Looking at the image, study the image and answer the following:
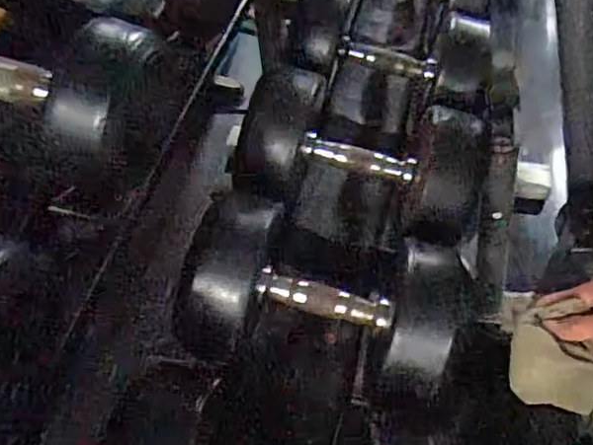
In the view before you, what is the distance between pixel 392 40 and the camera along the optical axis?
116.0 cm

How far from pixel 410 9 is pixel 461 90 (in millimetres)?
349

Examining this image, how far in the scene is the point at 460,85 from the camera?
839mm

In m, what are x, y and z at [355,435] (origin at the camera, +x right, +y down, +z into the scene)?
(0.068, 0.247, 0.699)

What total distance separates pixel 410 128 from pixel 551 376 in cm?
54.9

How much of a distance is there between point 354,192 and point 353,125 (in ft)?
0.685

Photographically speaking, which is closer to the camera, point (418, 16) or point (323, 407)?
point (323, 407)

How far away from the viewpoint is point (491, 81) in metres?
0.840

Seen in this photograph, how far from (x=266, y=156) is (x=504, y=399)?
0.398 meters

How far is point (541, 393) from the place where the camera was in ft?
1.581

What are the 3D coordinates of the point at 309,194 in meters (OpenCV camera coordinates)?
(0.017, -0.036, 0.771)

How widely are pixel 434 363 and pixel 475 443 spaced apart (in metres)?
0.182

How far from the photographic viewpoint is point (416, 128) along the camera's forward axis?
948 mm

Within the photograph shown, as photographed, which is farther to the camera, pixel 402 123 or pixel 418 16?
pixel 418 16

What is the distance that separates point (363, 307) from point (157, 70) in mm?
336

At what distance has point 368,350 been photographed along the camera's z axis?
2.340ft

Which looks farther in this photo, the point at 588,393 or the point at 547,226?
the point at 547,226

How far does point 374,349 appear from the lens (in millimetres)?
714

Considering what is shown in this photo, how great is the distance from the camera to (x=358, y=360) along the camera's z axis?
2.332ft

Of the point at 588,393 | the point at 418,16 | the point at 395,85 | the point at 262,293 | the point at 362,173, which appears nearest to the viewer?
the point at 588,393

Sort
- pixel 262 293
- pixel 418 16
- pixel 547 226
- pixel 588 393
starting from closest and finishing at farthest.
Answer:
pixel 588 393 → pixel 262 293 → pixel 418 16 → pixel 547 226

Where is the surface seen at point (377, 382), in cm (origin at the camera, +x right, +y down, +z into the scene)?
(9.5, 18.7, 70.4)

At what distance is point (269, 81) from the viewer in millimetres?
780
